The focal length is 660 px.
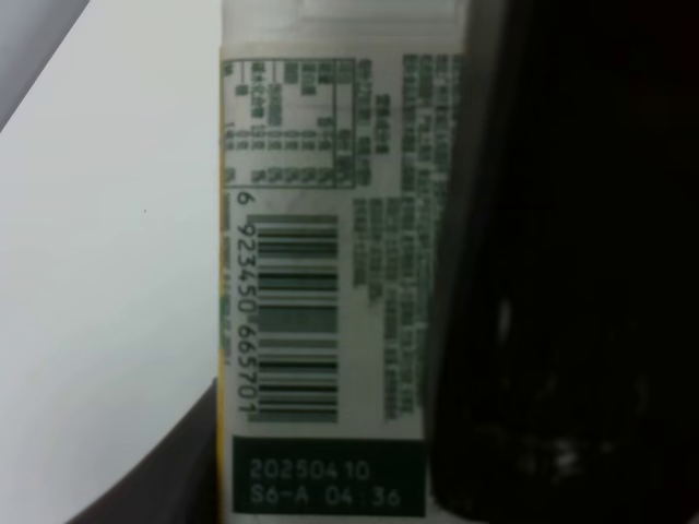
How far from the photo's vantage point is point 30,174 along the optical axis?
473mm

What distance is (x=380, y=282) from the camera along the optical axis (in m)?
0.081

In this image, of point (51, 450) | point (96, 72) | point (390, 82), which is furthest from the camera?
point (96, 72)

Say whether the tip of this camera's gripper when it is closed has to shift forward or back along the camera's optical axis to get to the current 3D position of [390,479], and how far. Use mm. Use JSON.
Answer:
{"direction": "back", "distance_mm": 37}

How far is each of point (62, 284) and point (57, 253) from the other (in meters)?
0.023

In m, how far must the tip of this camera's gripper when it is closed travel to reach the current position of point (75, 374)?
0.341

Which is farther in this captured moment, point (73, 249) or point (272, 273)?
point (73, 249)

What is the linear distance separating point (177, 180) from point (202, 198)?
24mm

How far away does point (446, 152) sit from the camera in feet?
0.266

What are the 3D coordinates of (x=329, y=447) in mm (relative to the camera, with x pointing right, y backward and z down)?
(-3, -82, 23)

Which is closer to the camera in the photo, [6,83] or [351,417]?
[351,417]

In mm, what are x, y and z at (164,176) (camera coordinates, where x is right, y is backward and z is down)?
(-126, -448, -58)

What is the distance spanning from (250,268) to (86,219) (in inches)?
15.93

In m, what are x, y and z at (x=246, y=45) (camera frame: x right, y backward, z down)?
(-0.013, -0.080, -0.026)

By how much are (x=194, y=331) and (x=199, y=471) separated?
33.0 cm

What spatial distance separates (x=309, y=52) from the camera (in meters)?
0.080

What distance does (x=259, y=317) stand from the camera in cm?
8.1

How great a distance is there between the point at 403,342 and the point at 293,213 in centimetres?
2.1

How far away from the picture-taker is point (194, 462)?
0.278ft

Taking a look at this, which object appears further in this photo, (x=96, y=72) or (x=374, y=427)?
(x=96, y=72)

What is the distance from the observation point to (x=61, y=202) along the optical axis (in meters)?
0.458

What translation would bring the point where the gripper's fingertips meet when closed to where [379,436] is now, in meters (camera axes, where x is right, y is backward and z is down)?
(0.000, 0.037, -0.007)

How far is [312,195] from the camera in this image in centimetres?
8.0

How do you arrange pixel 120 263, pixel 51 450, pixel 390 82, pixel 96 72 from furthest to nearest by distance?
pixel 96 72
pixel 120 263
pixel 51 450
pixel 390 82

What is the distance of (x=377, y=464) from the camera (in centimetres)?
8.3

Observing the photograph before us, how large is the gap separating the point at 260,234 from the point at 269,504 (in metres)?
0.033

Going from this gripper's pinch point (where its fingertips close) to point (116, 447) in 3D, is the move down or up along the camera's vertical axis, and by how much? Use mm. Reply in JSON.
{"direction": "down", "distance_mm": 79}
